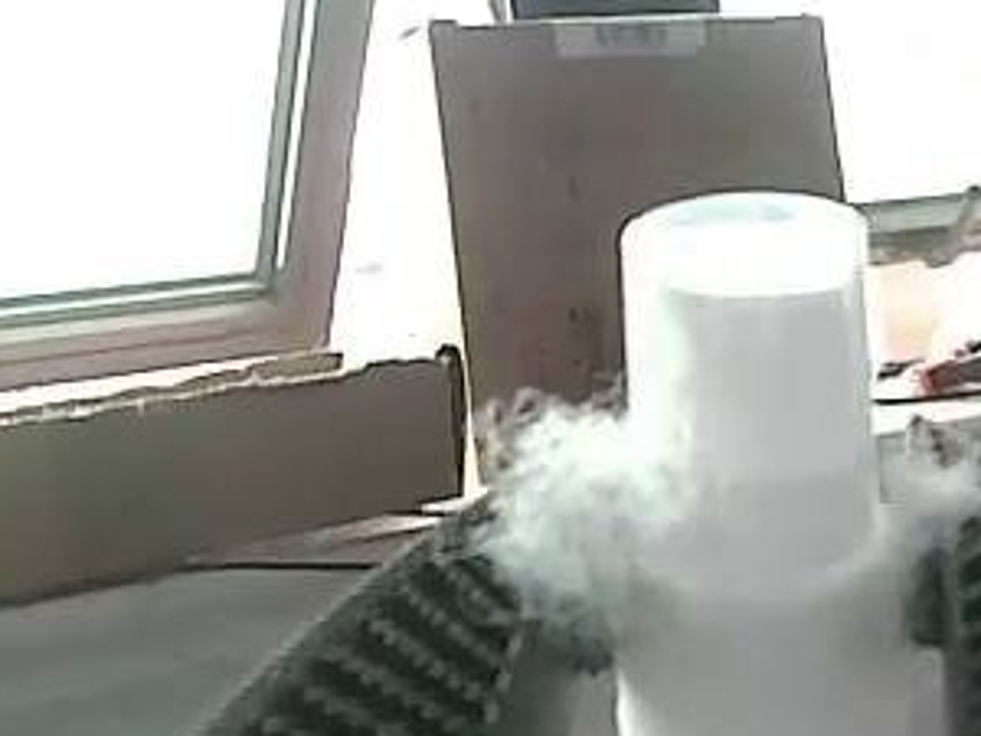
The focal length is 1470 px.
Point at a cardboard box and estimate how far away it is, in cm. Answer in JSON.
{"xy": [67, 498], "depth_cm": 43.1}
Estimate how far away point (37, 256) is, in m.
0.948
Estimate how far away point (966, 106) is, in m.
1.381
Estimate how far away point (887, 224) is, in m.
1.360
